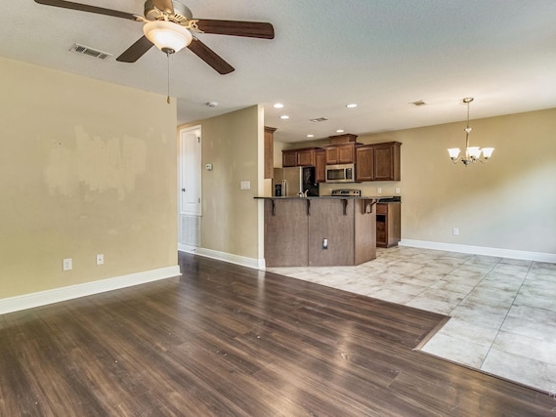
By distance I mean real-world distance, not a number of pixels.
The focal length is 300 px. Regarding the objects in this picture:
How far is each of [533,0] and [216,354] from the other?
334 centimetres

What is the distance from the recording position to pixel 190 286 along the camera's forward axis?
3.81m

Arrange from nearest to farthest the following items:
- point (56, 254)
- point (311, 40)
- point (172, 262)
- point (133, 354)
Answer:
point (133, 354) < point (311, 40) < point (56, 254) < point (172, 262)

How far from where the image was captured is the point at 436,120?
5.60 meters

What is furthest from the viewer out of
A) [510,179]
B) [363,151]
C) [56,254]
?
[363,151]

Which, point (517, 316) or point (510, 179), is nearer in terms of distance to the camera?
point (517, 316)

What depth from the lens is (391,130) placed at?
6.52m

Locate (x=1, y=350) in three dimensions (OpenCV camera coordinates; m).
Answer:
(-2.05, 1.05, 2.33)

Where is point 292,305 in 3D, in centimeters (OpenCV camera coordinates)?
(16, 101, 313)

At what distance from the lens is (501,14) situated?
7.15 feet

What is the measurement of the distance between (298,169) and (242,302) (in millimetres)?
5108

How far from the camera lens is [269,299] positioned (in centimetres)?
331

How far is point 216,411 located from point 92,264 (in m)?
2.77

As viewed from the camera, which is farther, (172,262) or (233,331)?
(172,262)

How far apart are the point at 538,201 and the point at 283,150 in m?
5.60

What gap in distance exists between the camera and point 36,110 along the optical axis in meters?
3.26

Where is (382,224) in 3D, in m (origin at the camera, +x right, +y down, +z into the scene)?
(2.23, 0.33, 6.29)

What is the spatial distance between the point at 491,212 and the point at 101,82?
6.45m

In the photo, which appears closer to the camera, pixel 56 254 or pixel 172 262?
pixel 56 254

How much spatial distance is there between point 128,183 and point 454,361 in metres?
3.89

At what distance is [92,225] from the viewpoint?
11.9 feet

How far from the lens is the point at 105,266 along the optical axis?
12.3 feet

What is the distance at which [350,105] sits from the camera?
4625 millimetres
